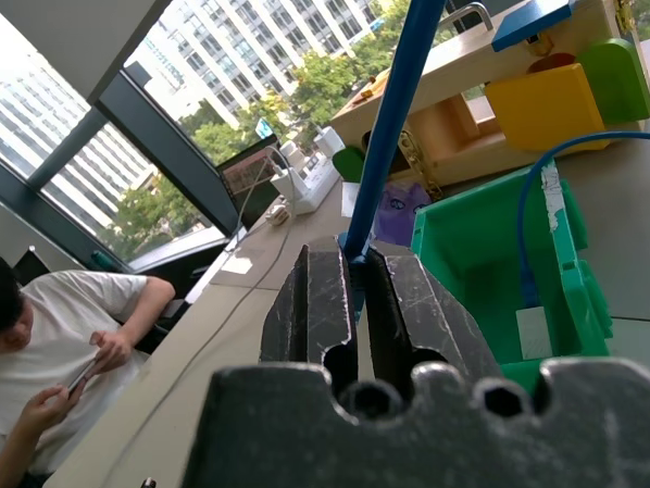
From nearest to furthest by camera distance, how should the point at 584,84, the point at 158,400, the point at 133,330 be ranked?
the point at 584,84
the point at 158,400
the point at 133,330

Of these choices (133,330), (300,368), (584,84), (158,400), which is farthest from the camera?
(133,330)

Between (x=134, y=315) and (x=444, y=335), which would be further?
(x=134, y=315)

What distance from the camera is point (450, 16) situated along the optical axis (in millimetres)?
479

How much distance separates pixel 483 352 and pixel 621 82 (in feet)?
1.337

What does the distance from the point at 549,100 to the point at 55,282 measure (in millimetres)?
1105

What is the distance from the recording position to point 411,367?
0.068 m

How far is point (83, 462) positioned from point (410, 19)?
0.785 meters

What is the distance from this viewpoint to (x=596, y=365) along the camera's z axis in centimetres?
6.2

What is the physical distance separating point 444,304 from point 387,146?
1.25 inches

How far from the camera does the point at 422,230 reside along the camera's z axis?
38.6 cm

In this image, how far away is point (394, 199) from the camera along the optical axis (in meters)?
0.540

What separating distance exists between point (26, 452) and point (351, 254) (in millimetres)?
1004

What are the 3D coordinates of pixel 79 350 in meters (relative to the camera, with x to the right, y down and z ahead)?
(-0.573, 0.250, 0.997)

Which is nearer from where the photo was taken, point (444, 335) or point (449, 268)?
point (444, 335)

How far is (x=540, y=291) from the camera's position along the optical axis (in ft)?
1.096

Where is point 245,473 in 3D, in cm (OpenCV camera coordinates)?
(-0.9, 2.5, 4.8)

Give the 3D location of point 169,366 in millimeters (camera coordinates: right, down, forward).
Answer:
(-260, 205, 714)

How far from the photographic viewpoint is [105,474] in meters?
0.577

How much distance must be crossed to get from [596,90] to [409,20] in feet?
1.292

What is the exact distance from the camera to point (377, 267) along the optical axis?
91 mm

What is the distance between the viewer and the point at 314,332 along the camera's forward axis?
70 millimetres
